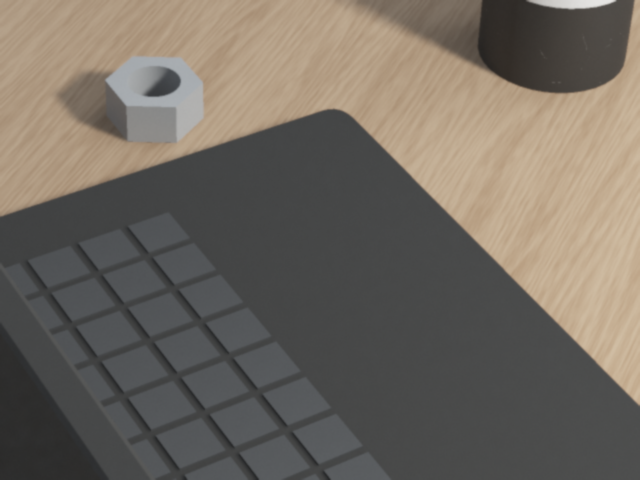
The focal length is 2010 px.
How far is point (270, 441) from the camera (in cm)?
62.2
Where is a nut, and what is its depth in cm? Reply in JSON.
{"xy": [154, 99], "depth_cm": 75.0}
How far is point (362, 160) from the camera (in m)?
0.734
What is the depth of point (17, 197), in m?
0.730
